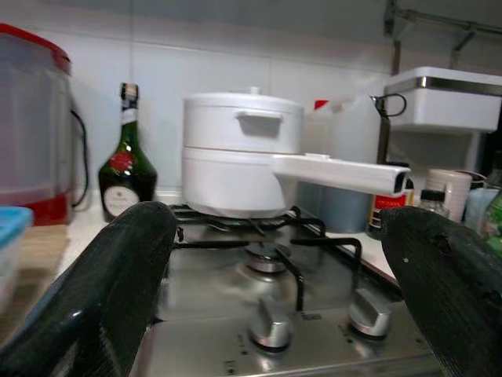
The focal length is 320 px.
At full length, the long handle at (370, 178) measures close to 16.9 cm.
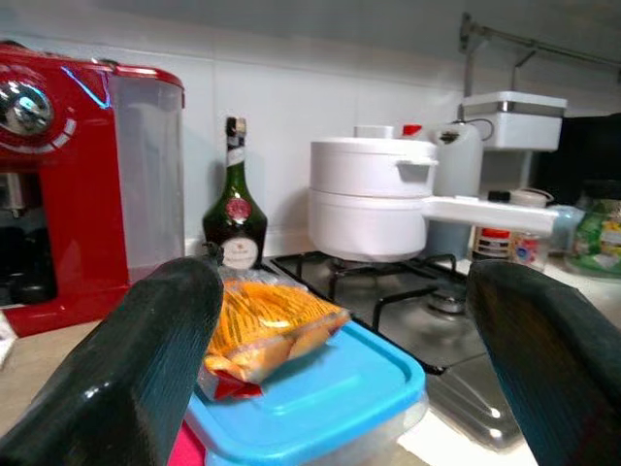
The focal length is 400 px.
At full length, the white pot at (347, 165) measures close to 17.5 cm.
